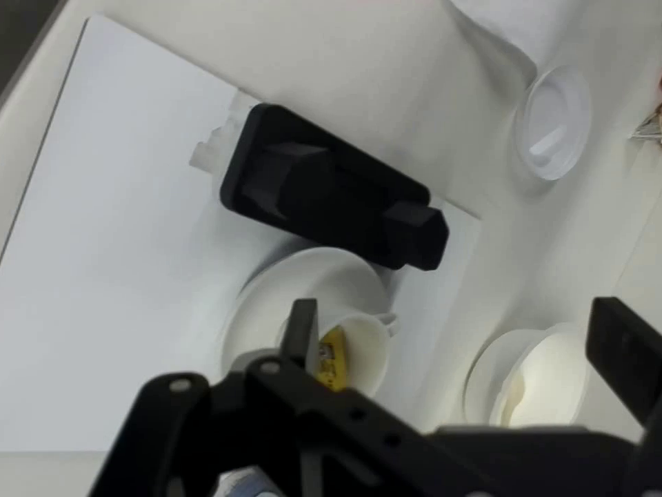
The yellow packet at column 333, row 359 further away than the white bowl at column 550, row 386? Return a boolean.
False
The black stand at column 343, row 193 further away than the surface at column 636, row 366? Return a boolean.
True
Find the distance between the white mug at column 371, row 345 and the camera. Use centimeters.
About 29.3 cm
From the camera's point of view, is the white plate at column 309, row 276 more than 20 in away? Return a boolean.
False
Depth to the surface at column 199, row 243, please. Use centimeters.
About 27.2 cm
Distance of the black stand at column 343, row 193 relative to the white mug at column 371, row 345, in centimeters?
About 9.1 cm
